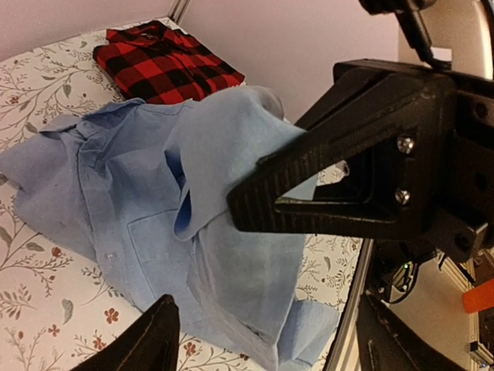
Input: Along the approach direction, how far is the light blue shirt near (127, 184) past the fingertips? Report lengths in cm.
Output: Around 19.1 cm to go.
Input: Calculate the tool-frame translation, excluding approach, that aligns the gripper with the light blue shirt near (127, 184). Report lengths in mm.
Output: The gripper should go 156 mm to the left and 59 mm down.
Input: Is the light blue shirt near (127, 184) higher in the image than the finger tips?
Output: Yes.
